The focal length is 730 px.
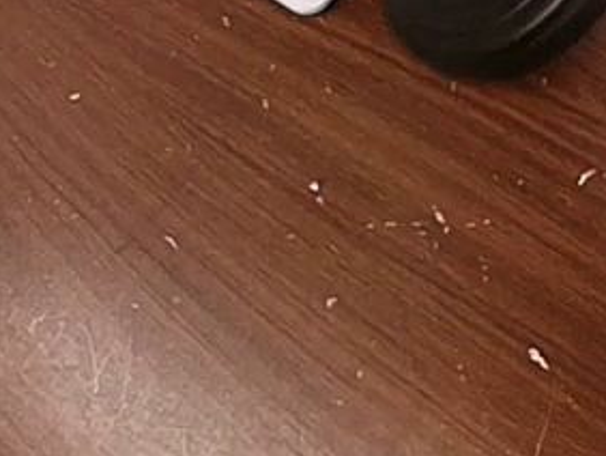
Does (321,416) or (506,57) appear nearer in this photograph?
(506,57)

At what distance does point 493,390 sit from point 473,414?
0.011m

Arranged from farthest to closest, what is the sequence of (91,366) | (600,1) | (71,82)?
1. (71,82)
2. (91,366)
3. (600,1)

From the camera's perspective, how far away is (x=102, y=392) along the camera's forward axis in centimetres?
27.9

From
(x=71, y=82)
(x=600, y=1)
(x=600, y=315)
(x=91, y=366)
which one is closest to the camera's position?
(x=600, y=1)

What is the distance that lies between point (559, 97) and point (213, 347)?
16.1 cm

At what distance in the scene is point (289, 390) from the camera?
261 mm

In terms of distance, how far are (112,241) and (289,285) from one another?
78 mm

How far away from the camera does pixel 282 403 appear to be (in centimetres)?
26.0

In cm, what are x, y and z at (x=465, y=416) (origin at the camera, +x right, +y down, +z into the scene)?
(5.5, 6.6, 24.3)

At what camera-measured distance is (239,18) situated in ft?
0.993

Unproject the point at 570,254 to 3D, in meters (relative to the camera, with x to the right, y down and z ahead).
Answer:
(0.095, 0.010, 0.246)

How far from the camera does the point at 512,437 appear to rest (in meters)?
0.237

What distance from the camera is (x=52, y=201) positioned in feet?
1.000

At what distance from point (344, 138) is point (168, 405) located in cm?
12.2

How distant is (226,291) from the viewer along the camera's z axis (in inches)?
10.84

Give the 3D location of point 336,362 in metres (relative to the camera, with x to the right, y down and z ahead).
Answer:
(0.011, 0.048, 0.259)

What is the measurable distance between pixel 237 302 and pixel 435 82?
0.369ft

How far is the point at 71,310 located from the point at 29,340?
2.5 cm

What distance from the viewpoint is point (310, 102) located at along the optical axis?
28.5 cm

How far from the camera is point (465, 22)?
23.0 centimetres

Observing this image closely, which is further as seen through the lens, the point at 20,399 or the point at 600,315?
the point at 20,399

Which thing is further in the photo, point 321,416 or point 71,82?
point 71,82
